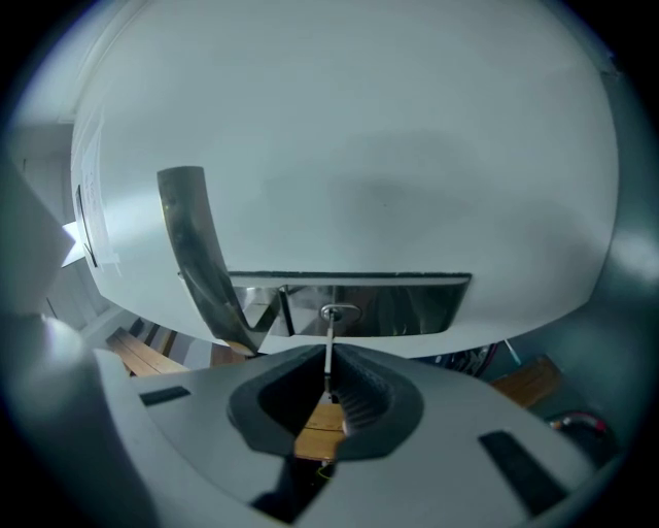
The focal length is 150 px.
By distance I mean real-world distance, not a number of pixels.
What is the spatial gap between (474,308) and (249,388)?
0.245 meters

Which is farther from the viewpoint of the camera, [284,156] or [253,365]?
[284,156]

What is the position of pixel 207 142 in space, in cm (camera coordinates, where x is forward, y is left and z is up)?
(9.2, 10.5, 10.4)

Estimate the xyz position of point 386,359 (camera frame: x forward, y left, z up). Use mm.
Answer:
(77, -31, -53)

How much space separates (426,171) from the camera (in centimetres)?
10.1

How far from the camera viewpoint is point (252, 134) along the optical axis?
93 millimetres

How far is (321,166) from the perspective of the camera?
107 millimetres

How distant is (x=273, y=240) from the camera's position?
5.44 inches

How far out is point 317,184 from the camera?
0.113m

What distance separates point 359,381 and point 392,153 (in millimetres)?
152

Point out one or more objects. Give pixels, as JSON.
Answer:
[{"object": "lock", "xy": [339, 311]}]

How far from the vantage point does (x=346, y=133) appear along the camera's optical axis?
0.305 ft

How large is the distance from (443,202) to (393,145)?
0.204 feet

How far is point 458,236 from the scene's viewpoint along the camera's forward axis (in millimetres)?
122

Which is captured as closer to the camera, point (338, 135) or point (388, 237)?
point (338, 135)

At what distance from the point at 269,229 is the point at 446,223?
15.9 cm

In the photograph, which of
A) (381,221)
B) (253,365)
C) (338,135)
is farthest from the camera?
(381,221)

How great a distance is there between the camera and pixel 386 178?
108mm
